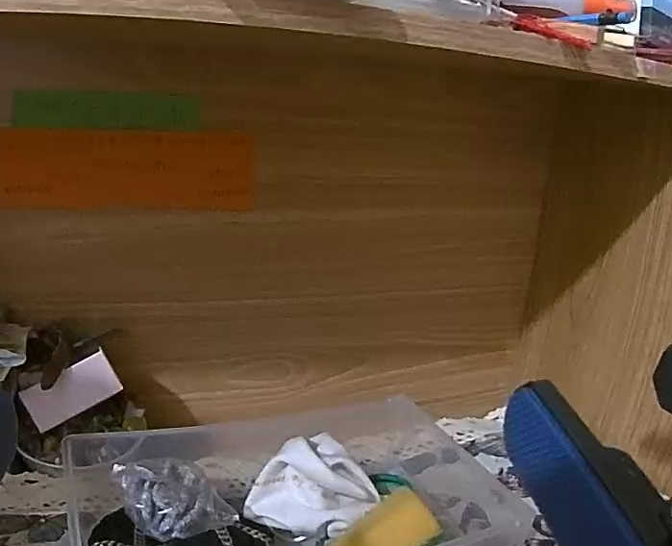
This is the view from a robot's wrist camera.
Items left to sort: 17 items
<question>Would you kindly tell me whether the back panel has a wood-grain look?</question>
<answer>Yes, the back panel has a visible wood-grain pattern.</answer>
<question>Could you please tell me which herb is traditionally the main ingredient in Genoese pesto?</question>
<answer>Basil</answer>
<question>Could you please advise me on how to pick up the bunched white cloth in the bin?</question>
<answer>Pinch a raised fold near the top and lift it slowly so it doesn't drag other items along.</answer>
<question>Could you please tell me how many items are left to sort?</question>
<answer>17 items</answer>
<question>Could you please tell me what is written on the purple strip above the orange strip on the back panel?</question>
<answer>The strip above the orange one is actually green, and I'm afraid any writing on it is too faint to read.</answer>
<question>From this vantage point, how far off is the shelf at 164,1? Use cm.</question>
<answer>Looking through the camera, the shelf at 164,1 is about 20.6 cm away.</answer>
